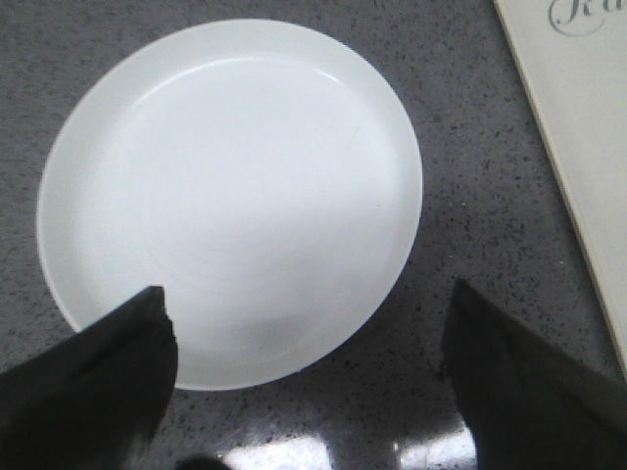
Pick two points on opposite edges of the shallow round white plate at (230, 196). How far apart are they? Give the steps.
True span ≈ 17.8 cm
Edge pixels: (73, 111), (391, 289)
Span in the image = √((391 - 73)² + (289 - 111)²) = 364 px
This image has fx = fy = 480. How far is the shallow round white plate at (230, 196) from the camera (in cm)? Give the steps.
Depth = focal length · true span / span in the image = 480 · 17.8 / 364 = 23.5 cm
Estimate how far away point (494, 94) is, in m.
0.248
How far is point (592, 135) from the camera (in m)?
0.234
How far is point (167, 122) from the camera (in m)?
0.258
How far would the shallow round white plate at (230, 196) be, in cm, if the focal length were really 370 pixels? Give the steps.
Depth = focal length · true span / span in the image = 370 · 17.8 / 364 = 18.1 cm
